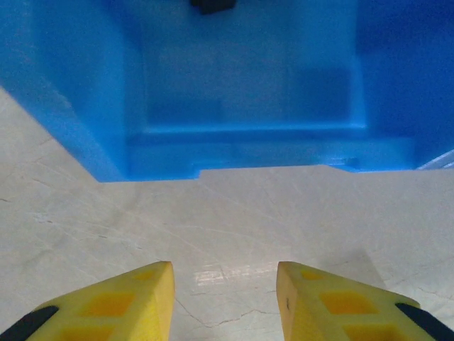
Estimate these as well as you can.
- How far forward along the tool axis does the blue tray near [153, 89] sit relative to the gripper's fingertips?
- 94 mm
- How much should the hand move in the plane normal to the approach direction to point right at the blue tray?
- left: 40 mm, up: 45 mm
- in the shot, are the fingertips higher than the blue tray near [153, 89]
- no
